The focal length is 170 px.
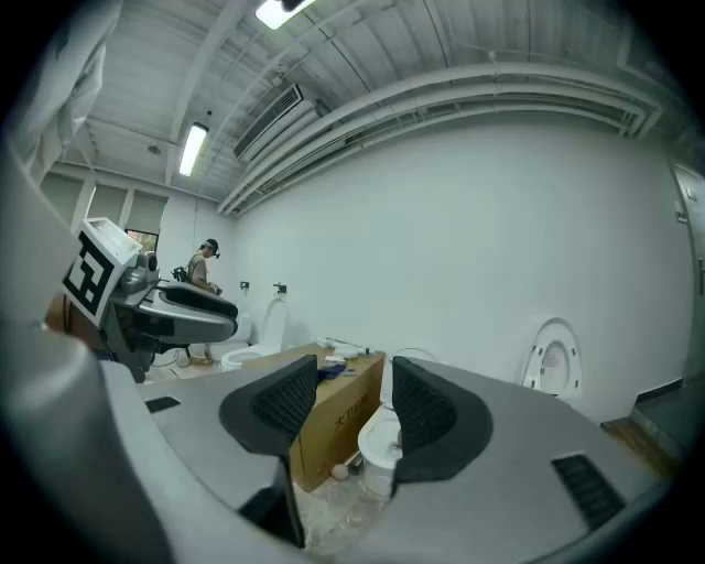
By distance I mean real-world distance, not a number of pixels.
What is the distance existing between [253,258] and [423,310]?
255.3 cm

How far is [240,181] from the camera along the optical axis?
2021 millimetres

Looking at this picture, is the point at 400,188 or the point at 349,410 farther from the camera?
the point at 400,188

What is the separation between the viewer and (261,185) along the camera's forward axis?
7.010ft

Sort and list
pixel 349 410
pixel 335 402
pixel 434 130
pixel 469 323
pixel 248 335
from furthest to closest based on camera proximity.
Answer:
1. pixel 248 335
2. pixel 434 130
3. pixel 469 323
4. pixel 349 410
5. pixel 335 402

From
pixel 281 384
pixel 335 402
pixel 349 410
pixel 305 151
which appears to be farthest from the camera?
pixel 305 151

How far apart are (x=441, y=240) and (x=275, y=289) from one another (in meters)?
1.81

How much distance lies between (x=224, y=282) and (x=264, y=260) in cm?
143.6

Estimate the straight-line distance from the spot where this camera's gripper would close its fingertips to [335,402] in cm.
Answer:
81.8

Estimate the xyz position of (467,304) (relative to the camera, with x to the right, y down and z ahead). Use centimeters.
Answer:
(72.5, 16.8, 94.4)

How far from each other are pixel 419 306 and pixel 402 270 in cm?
28.7

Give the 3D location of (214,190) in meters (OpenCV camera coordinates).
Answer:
(-2.540, -1.603, 2.287)

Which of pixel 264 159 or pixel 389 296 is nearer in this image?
pixel 389 296

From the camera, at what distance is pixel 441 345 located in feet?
3.29

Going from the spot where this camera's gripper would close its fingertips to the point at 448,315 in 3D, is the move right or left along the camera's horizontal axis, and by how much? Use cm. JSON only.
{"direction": "right", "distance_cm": 62.8}

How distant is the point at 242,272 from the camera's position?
2.65m

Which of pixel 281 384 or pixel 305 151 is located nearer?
pixel 281 384

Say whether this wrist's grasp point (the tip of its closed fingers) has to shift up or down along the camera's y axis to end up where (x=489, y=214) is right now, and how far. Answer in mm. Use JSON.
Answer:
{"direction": "up", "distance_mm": 479}

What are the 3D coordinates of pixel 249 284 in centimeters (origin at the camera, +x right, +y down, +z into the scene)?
(-171.4, 10.5, 246.7)

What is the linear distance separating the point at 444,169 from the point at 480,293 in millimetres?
956

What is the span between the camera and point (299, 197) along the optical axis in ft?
6.37

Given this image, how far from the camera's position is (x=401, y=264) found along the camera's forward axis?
47.41 inches

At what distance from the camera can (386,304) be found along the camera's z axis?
4.071 feet

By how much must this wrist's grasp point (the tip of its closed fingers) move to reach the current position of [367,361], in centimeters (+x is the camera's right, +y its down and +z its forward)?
(9.4, 50.5, 93.7)

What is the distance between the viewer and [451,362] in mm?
955

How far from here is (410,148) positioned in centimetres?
121.0

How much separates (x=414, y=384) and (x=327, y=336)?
5.096ft
